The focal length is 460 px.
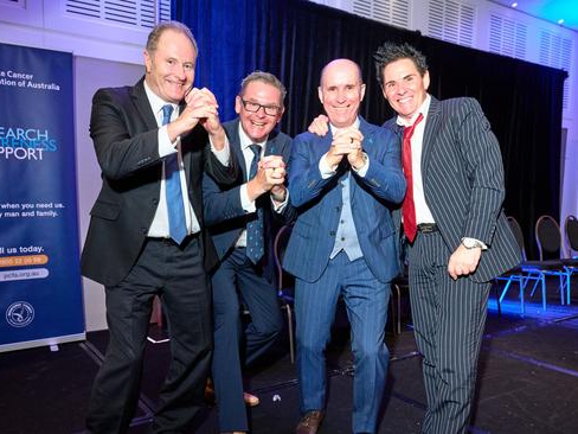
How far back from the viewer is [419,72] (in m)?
2.04

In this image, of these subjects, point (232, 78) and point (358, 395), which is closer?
point (358, 395)

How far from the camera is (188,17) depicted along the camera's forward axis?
13.7ft

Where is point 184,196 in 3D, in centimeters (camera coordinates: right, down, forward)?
(-45, -9, 198)

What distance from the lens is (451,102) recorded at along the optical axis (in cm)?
201

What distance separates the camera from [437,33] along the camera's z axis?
646 cm

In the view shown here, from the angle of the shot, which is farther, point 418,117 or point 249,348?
point 249,348

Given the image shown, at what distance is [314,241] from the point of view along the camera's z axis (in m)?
2.18

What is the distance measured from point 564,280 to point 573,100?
3333mm

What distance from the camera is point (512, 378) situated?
331cm

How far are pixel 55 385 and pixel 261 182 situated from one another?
209 centimetres

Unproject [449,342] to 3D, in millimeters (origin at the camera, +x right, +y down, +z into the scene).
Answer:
(653, 509, 1906)

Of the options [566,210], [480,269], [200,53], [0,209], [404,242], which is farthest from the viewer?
[566,210]

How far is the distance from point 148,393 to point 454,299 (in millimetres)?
1992

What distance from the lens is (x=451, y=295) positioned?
1929 millimetres

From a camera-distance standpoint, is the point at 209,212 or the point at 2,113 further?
the point at 2,113

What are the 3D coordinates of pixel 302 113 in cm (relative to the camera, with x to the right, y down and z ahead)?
(15, -113, 508)

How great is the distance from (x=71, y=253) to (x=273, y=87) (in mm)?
2440

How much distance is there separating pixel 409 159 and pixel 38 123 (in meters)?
3.01

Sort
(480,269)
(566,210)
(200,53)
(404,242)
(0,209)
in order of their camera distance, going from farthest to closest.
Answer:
(566,210) → (200,53) → (0,209) → (404,242) → (480,269)

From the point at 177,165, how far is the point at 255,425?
148cm

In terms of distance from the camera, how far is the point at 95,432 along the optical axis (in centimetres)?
181

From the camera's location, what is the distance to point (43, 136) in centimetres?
366
